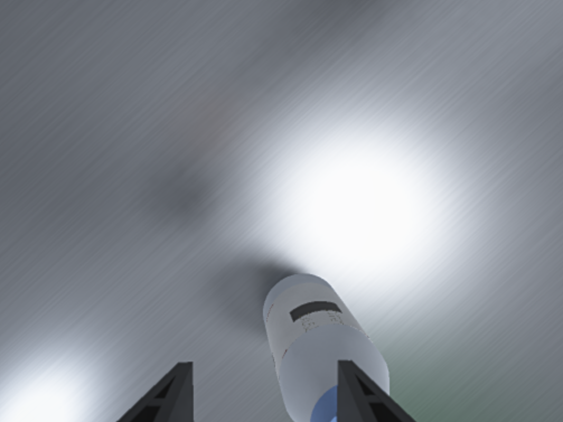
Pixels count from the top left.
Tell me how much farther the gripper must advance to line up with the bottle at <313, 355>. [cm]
roughly 4.0 cm
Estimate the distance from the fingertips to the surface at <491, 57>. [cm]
roughly 20.8 cm
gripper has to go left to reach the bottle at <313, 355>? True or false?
false
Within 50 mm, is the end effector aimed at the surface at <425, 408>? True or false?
false
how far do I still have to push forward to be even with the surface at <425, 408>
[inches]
roughly 5.2 in
